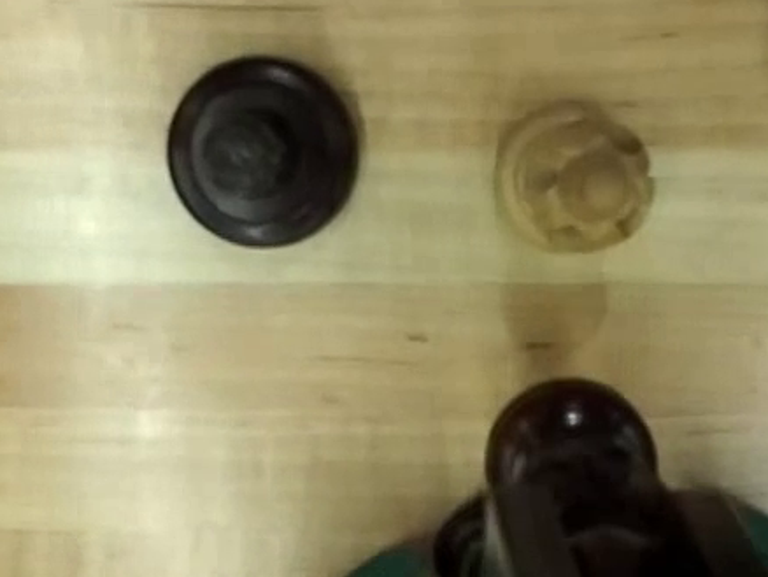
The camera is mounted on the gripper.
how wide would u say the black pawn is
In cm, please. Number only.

3.6

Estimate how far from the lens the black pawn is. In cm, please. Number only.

23.8

